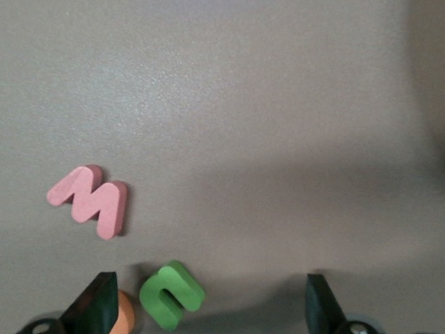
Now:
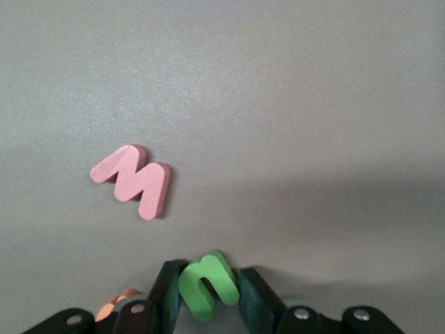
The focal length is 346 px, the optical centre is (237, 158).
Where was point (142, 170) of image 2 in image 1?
[97, 190]
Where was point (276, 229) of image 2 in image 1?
[235, 239]
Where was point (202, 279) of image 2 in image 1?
[164, 291]
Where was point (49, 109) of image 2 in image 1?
[3, 133]
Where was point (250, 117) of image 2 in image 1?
[201, 131]
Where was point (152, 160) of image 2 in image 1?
[108, 179]
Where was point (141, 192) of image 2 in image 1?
[98, 212]
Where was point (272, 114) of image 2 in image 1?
[223, 127]
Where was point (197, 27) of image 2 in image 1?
[143, 43]
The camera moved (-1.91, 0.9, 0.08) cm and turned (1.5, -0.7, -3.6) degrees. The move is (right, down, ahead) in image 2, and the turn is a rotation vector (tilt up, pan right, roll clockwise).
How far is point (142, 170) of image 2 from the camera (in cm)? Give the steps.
Match in image 1: (97, 190)
Lens distortion: small
Corrected for the turn = (97, 190) rotated by (-1.5, 0.7, 3.6) degrees = (100, 190)
Shift in x = 100 - 142 = -42 px
Pixels from centre = 100 - 237 = -137 px
Depth = (focal length * move right - pixels from centre * move ahead) / shift = (346 * (-1.91) - (-137) * 0.08) / (-42) = (-660.86 - (-10.96)) / (-42) = -649.9 / (-42) = 15.5 cm
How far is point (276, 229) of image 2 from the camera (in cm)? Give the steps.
Match in image 1: (235, 239)
Lens distortion: small
Corrected for the turn = (235, 239) rotated by (-1.5, 0.7, 3.6) degrees = (234, 248)
Shift in x = 234 - 276 = -42 px
Pixels from centre = 234 - 237 = -3 px
Depth = (focal length * move right - pixels from centre * move ahead) / shift = (346 * (-1.91) - (-3) * 0.08) / (-42) = (-660.86 - (-0.24)) / (-42) = -660.62 / (-42) = 15.7 cm
